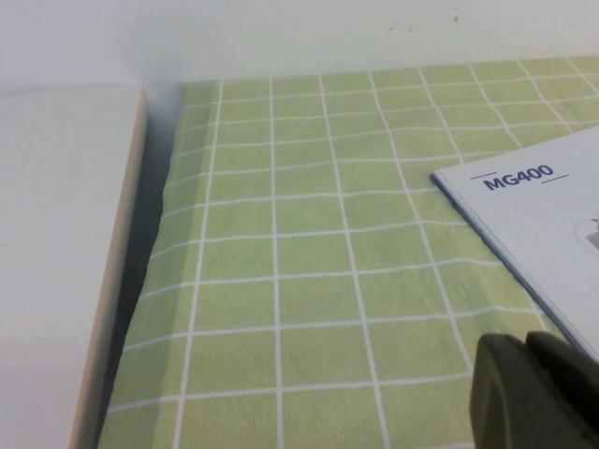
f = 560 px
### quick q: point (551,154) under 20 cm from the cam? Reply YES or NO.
NO.

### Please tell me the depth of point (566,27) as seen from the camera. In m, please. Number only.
0.583

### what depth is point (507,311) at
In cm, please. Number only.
32.3

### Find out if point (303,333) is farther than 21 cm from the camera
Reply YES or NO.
YES.

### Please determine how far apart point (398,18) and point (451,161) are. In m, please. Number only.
0.197

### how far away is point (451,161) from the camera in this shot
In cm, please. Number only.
45.1

